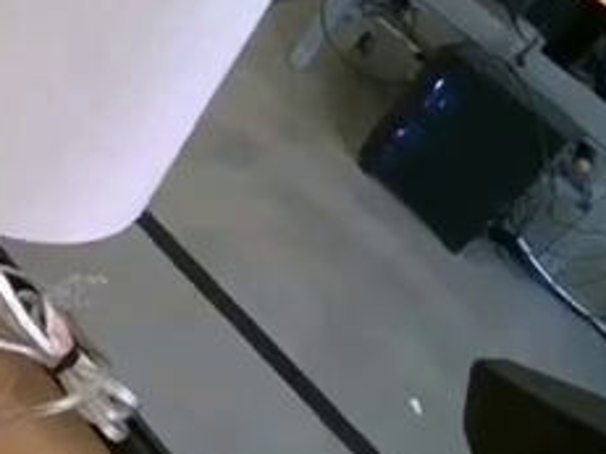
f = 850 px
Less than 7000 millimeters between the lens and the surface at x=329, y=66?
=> yes
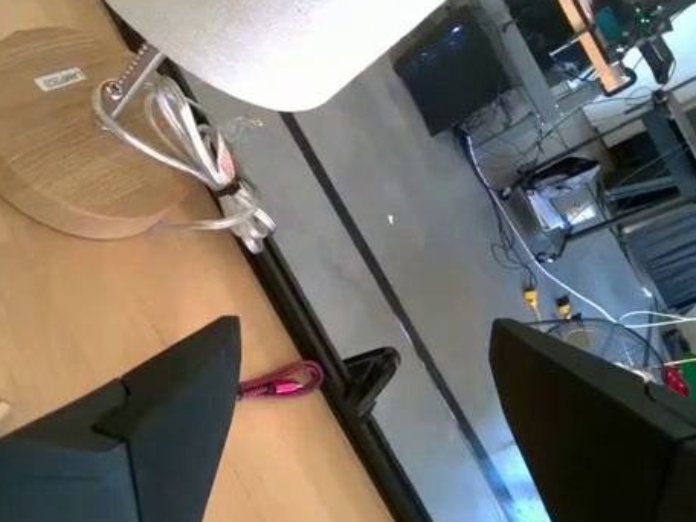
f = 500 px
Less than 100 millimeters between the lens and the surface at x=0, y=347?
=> no
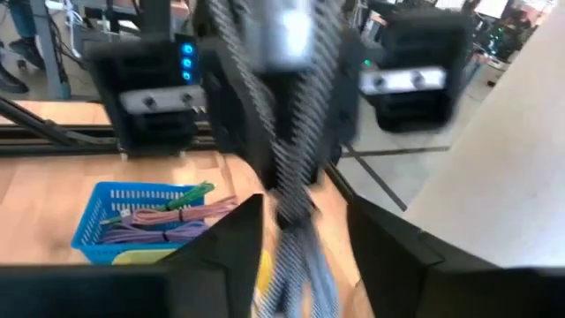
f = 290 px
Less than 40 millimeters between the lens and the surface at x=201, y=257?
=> no
